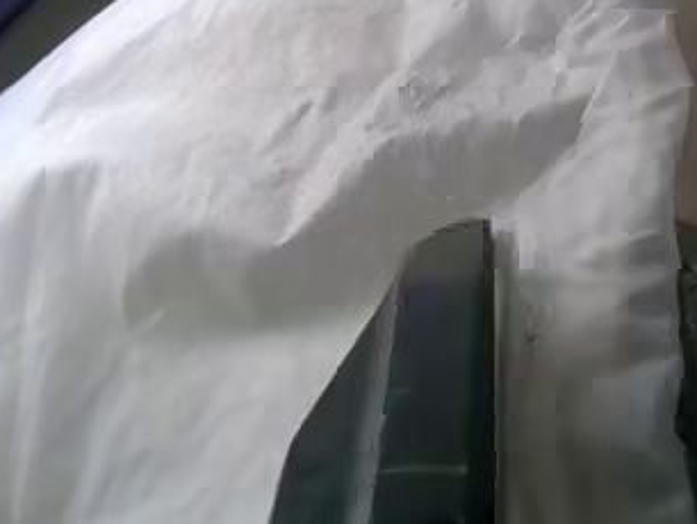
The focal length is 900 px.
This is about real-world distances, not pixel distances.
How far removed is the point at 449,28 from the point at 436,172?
2.6 cm

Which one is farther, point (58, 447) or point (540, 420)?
point (58, 447)

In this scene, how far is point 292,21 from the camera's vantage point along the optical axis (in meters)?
0.161

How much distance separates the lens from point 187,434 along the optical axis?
0.123 metres

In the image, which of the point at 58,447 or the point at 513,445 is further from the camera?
the point at 58,447

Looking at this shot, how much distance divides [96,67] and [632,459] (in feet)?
0.523

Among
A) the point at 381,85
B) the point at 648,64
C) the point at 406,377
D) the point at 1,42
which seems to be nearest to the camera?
the point at 406,377

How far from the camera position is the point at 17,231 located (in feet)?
0.539

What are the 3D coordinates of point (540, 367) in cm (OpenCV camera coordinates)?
(1.6, 0.9, 7.6)

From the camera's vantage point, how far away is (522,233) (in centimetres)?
9.1

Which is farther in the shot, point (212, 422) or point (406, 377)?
point (212, 422)

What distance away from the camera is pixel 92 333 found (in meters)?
0.140

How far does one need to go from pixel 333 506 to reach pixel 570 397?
0.023 meters

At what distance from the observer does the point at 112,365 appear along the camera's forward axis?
0.136 m

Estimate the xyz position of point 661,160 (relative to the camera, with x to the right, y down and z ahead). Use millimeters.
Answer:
(31, -10, 85)

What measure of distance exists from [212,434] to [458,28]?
64mm

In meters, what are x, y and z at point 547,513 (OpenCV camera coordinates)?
(0.016, 0.020, 0.070)

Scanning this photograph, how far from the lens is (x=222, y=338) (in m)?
0.128

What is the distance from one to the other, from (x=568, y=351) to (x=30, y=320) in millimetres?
99

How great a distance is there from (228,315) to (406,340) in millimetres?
62

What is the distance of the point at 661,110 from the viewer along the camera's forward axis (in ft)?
0.292

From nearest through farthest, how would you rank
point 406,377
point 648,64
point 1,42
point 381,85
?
1. point 406,377
2. point 648,64
3. point 381,85
4. point 1,42

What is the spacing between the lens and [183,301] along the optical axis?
132 mm
